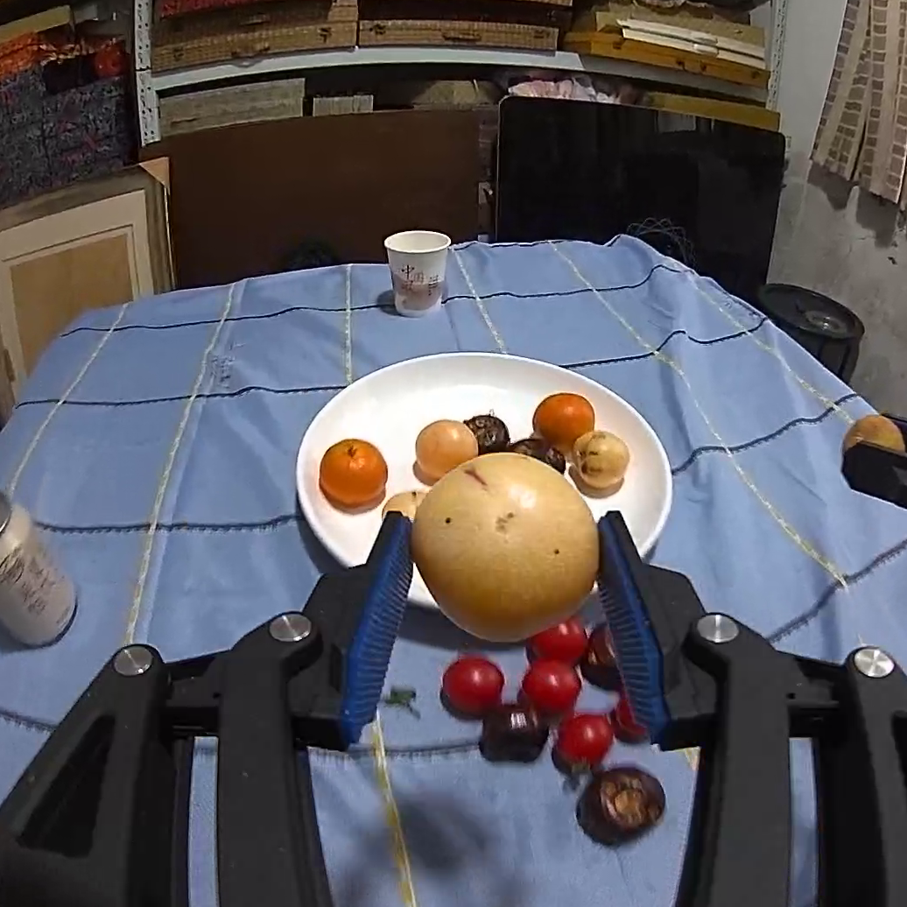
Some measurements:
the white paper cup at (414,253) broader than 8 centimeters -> no
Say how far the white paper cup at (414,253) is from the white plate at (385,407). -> Estimated: 20.4 centimeters.
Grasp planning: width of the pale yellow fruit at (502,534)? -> Just about 3.8 centimeters.
